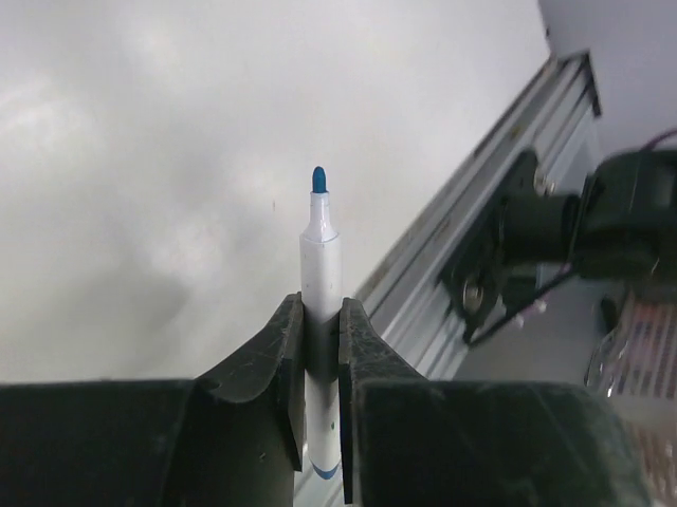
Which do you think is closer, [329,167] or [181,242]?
[181,242]

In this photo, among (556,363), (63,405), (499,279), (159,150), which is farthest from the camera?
(556,363)

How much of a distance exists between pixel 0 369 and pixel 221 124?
13.4 centimetres

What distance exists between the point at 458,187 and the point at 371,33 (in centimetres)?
14.2

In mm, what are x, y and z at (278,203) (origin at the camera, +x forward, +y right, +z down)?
(224, -34, -30)

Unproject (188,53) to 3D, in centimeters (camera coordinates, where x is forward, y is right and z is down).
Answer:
(18.8, -7.0, -9.4)

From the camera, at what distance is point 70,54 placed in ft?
0.514

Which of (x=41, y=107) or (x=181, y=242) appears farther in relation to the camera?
(x=181, y=242)

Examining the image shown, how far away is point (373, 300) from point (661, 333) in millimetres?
535

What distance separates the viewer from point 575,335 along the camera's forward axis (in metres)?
0.537

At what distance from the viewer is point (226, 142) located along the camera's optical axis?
20.2 cm

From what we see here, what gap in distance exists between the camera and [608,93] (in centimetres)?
52.9

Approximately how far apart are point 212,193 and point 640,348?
63.2 centimetres

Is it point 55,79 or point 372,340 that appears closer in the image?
point 372,340

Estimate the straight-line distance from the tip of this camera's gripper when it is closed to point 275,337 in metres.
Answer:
0.048

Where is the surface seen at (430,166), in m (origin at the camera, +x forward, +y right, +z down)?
(0.317, 0.068, -0.071)

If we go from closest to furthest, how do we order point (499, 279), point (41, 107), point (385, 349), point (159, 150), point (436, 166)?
point (385, 349), point (41, 107), point (159, 150), point (436, 166), point (499, 279)

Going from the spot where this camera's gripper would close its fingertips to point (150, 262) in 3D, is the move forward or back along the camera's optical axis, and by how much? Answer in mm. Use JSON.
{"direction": "forward", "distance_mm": 30}

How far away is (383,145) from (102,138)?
0.565 ft

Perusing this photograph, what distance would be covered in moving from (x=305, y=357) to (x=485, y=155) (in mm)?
314

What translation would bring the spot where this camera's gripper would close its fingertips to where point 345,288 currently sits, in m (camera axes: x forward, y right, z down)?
(0.108, 0.008, 0.002)

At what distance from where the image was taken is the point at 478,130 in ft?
1.198

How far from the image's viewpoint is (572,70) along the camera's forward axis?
20.28 inches

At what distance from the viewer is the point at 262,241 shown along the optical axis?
217 mm

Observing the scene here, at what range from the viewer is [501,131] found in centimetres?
39.9

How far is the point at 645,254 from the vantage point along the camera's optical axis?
0.275 metres

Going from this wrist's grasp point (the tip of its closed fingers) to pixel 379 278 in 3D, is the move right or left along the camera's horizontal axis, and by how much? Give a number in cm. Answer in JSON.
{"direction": "right", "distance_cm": 3.1}
